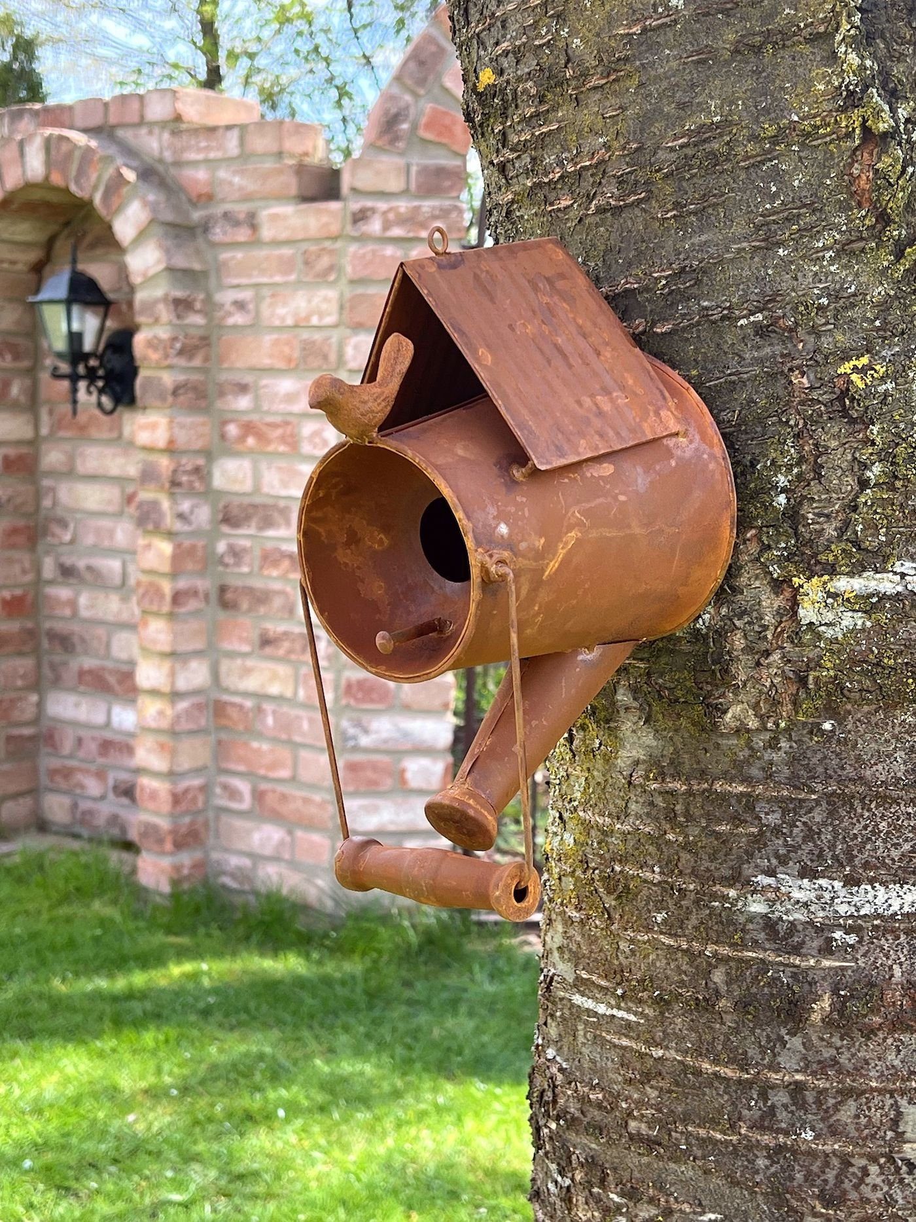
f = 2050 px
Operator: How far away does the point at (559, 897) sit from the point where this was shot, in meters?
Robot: Approx. 2.18 m
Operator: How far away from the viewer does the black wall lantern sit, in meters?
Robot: Approx. 4.89 m
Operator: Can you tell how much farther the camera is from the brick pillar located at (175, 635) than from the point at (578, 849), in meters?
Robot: Approx. 2.54 m
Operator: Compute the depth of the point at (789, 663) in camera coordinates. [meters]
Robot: Approx. 2.03 m
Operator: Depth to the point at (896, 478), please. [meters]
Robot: Approx. 2.00 m
